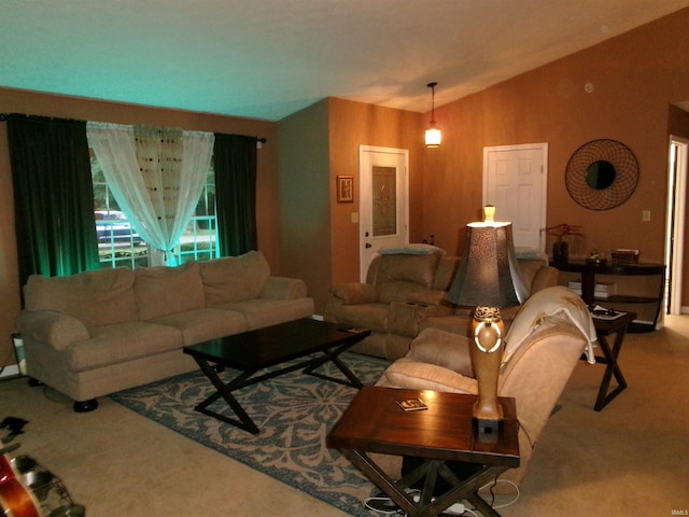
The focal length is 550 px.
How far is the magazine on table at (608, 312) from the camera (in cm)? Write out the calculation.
Edges: (589, 308), (626, 314)
Real size: about 28.2 cm
Apparent size = sqrt((626 - 589)^2 + (314 - 308)^2) = 37 px
Depth = focal length * real size / apparent size = 550 * 28.2 / 37 = 419.2 cm
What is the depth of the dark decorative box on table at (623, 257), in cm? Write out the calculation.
Edges: (611, 256), (639, 256)
Real size: about 30.4 cm
Apparent size = 639 - 611 = 28 px
Depth = focal length * real size / apparent size = 550 * 30.4 / 28 = 597.1 cm
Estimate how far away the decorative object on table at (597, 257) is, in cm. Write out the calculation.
Edges: (585, 259), (607, 259)
Real size: about 24.1 cm
Apparent size = 607 - 585 = 22 px
Depth = focal length * real size / apparent size = 550 * 24.1 / 22 = 602.5 cm
